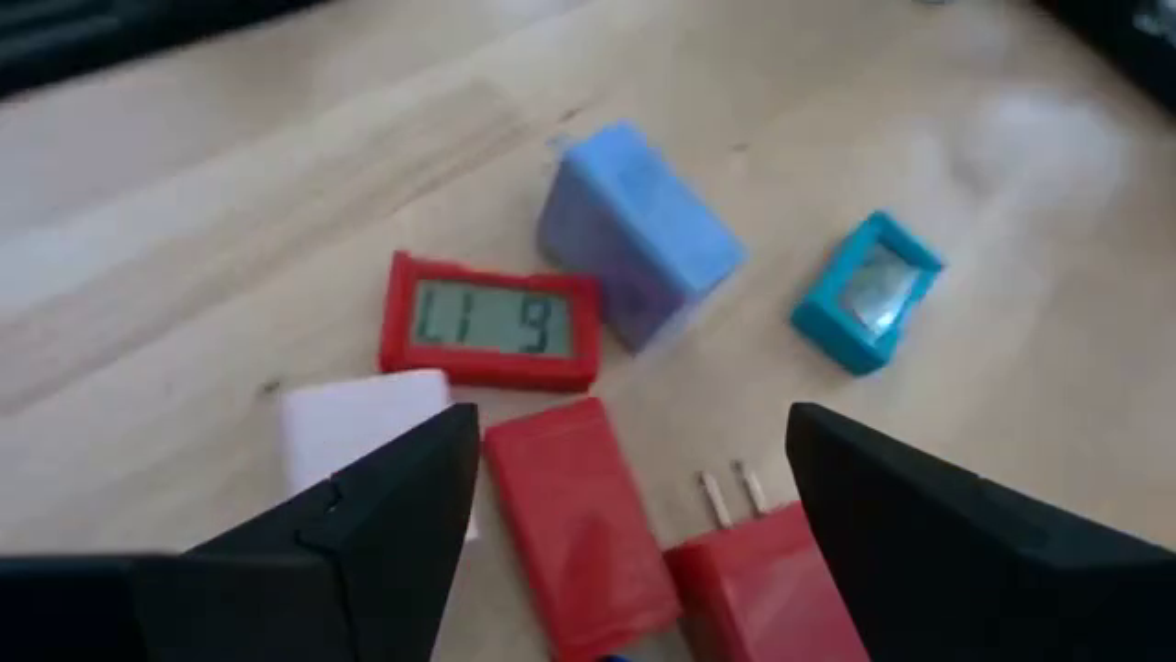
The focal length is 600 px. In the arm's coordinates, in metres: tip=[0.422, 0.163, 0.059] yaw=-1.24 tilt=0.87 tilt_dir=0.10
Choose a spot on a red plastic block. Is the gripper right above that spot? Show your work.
Red plastic block: at (579, 506)
Where the gripper would land: (572, 492)
Error right in the image ≈ 0.002 m
Error up in the image ≈ -0.004 m
Image right, in the arm's axes = (cos(yaw), sin(yaw)) = (cos(-1.24), sin(-1.24)) = (0.325, -0.946)
Image up, in the arm's axes = (-sin(yaw), cos(yaw)) = (0.946, 0.325)
Move = error right * image right + error up * image up = 0.002 * (0.325, -0.946) + (-0.004) * (0.946, 0.325) = (-0.003, -0.003) m
Target = tip + move = (0.422, 0.163) + (-0.003, -0.003) = (0.419, 0.160) m
Distance to move = sqrt((-0.003)^2 + (-0.003)^2) = 0.004 m
Lined up (within 0.02 m)? 0.004 < 0.02, so yes
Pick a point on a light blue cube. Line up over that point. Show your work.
Light blue cube: at (638, 232)
Where the gripper would land: (572, 492)
Error right in the image ≈ 0.010 m
Error up in the image ≈ 0.064 m
Image right, in the arm's axes = (cos(yaw), sin(yaw)) = (cos(-1.24), sin(-1.24)) = (0.325, -0.946)
Image up, in the arm's axes = (-sin(yaw), cos(yaw)) = (0.946, 0.325)
Move = error right * image right + error up * image up = 0.010 * (0.325, -0.946) + 0.064 * (0.946, 0.325) = (0.064, 0.011) m
Target = tip + move = (0.422, 0.163) + (0.064, 0.011) = (0.486, 0.174) m
Distance to move = sqrt(0.064^2 + 0.011^2) = 0.065 m
Lined up to begin with (within 0.02 m)? 0.065 >= 0.02, so no
